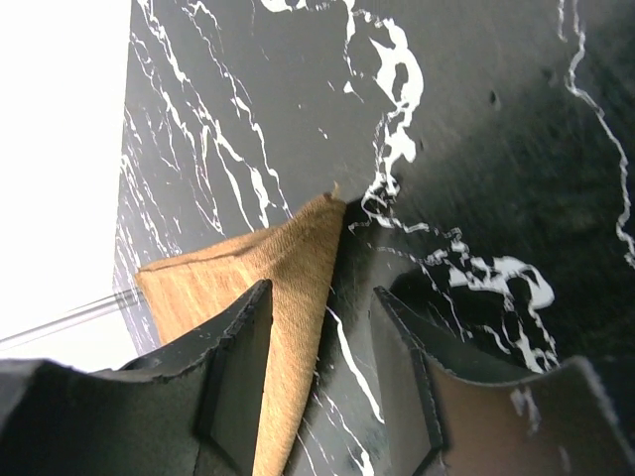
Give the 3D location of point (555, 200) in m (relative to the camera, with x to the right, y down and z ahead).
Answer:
(0.057, -0.010, 0.094)

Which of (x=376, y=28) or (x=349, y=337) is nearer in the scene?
(x=376, y=28)

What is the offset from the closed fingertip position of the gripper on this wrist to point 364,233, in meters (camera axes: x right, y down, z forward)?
(0.019, -0.023, 0.002)

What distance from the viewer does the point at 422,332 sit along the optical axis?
9.5 cm

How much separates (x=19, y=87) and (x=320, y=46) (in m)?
0.289

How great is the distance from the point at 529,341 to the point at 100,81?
1.232 feet

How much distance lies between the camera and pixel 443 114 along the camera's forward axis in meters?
0.111

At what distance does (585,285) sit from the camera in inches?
3.69

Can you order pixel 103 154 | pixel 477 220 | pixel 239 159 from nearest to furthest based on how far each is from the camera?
pixel 477 220
pixel 239 159
pixel 103 154

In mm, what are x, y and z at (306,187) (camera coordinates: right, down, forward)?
(-7, -24, 173)

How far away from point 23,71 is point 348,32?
0.291 m

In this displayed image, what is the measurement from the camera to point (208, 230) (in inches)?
11.09

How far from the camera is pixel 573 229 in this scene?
0.092m

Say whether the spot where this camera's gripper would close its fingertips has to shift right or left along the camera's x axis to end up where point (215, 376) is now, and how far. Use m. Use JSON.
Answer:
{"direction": "left", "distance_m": 0.019}

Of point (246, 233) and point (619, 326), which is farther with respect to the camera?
point (246, 233)

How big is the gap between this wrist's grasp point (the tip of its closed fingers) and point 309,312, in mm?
31

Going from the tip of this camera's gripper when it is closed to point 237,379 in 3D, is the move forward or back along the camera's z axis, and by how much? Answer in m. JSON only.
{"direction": "back", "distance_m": 0.055}

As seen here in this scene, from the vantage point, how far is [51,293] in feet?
2.305

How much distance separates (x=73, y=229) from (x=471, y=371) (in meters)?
0.596

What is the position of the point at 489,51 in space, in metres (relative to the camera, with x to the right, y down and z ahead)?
(0.042, -0.048, 0.096)

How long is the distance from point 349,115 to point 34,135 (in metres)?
0.348

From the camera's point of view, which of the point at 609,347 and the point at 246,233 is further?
the point at 246,233

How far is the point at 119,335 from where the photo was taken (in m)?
0.854

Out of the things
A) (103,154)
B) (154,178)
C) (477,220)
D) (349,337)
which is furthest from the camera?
(103,154)

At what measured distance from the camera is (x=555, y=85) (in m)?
0.087

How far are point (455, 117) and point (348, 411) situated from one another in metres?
0.154

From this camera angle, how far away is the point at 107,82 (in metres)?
0.338
